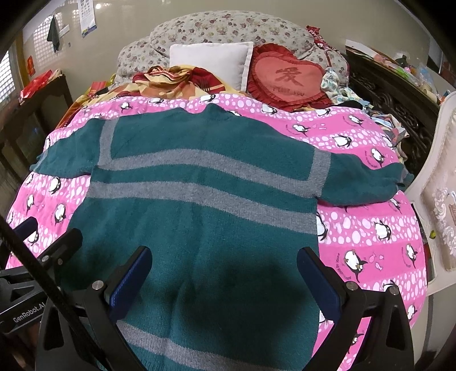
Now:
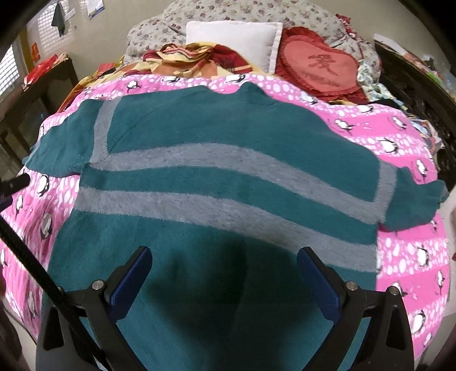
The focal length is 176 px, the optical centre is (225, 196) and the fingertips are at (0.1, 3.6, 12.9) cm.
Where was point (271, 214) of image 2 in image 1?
[220, 191]
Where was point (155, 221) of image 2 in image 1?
[145, 200]
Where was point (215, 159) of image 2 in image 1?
[183, 159]
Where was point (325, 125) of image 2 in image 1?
[272, 129]
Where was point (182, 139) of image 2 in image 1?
[164, 147]
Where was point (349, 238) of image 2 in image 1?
[284, 206]
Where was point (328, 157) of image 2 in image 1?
[265, 151]
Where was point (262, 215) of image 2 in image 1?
[214, 191]
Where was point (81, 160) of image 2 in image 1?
[91, 163]
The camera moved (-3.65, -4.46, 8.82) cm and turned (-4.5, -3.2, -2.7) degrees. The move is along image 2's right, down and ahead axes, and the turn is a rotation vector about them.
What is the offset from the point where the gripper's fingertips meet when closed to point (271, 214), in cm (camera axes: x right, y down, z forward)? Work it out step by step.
Match in image 1: (220, 191)
Lens distortion: small
Without the rotation = (220, 191) rotated by (4.5, 3.2, 2.7) degrees = (230, 177)
Disparity in x = 230 - 271 = -41 px
Pixels from centre = 230 - 225 = 5 px
Depth = (focal length × move right - pixels from centre × move ahead) / disparity = (176 × (-3.65) - 5 × 8.82) / (-41) = (-642.4 - 44.1) / (-41) = -686.5 / (-41) = 16.7 cm
Right of the camera ≈ 4.5 cm
Down from the camera ≈ 1.8 cm
From the fingertips = (right, down, depth) - fingertips = (4.5, 1.8, 16.7) - (0.1, 3.6, 12.9) = (4.4, -1.8, 3.8) cm
Would the fingertips close on that exact spot? no
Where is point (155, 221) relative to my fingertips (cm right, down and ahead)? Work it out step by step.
Match in image 1: (145, 200)
Lens distortion: small
Without the rotation = (145, 200) rotated by (4.5, 3.2, 2.7) degrees = (157, 183)
Disparity in y = 183 - 221 = -38 px
Pixels from centre = 183 - 196 = -13 px
Depth = (focal length × move down - pixels from centre × move ahead) / disparity = (176 × (-4.46) - (-13) × 8.82) / (-38) = (-784.96 - (-114.66)) / (-38) = -670.3 / (-38) = 17.6 cm
Right of the camera ≈ -7.4 cm
Down from the camera ≈ 2.6 cm
From the fingertips = (right, down, depth) - fingertips = (-7.4, 2.6, 17.6) - (0.1, 3.6, 12.9) = (-7.5, -1.0, 4.7) cm
Would the fingertips close on that exact spot? no
